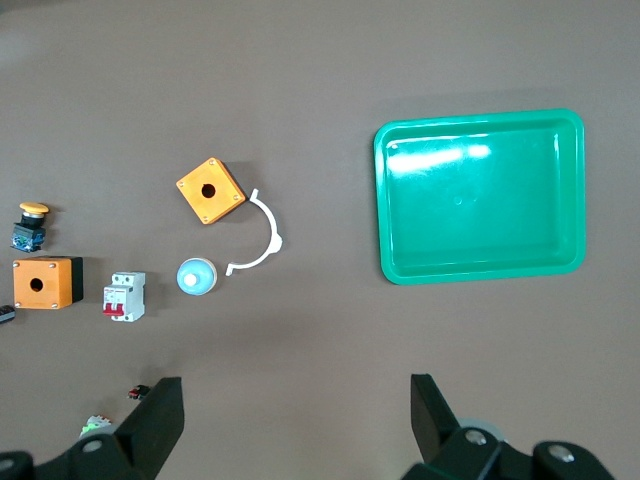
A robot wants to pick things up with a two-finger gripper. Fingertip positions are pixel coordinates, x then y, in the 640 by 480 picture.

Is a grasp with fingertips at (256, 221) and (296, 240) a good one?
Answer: Yes

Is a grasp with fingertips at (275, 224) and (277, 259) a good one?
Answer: No

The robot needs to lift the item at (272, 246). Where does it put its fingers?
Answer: [[265, 241], [286, 248]]

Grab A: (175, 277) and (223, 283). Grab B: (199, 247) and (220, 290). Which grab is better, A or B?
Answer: A

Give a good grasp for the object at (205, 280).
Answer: [[187, 254], [211, 296]]

